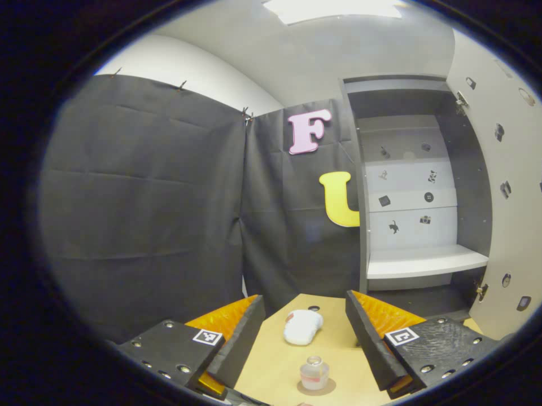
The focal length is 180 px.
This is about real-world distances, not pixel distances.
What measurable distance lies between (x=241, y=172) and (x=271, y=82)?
2116mm

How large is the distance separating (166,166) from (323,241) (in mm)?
1038

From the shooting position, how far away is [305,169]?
43.84 inches

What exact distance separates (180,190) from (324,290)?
1.090 m

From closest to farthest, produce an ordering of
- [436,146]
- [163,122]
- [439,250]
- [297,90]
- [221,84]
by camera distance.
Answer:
1. [439,250]
2. [436,146]
3. [163,122]
4. [221,84]
5. [297,90]

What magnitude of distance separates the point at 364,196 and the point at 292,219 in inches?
29.52

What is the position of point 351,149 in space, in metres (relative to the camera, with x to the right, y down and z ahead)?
(0.468, -0.369, 0.957)

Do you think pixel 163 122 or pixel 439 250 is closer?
pixel 439 250

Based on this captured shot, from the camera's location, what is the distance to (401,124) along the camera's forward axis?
590mm

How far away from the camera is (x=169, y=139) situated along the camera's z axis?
91.0 cm

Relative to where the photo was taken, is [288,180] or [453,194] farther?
[288,180]

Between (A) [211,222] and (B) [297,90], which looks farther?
(B) [297,90]

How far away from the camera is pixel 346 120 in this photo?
1.003m

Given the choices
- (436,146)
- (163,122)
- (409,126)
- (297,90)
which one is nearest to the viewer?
(436,146)

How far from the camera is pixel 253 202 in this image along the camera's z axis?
128.8cm

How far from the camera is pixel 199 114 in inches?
42.80

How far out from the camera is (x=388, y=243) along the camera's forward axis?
0.607 meters

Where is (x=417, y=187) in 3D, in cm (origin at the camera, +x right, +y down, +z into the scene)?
(58.4, -7.6, 55.1)

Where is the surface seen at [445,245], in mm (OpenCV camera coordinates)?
(692, 199, 455)

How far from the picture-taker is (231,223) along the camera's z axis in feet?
4.079

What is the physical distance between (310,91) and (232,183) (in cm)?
244.2

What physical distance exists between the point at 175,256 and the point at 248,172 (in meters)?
0.846

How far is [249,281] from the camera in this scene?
4.046 feet
